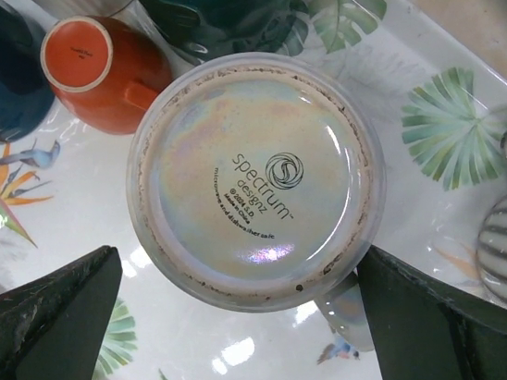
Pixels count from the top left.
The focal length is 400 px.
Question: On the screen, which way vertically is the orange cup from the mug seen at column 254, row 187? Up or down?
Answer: up

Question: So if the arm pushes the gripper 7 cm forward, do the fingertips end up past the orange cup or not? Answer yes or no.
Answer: no

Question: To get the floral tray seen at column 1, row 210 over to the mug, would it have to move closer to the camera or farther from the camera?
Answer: closer

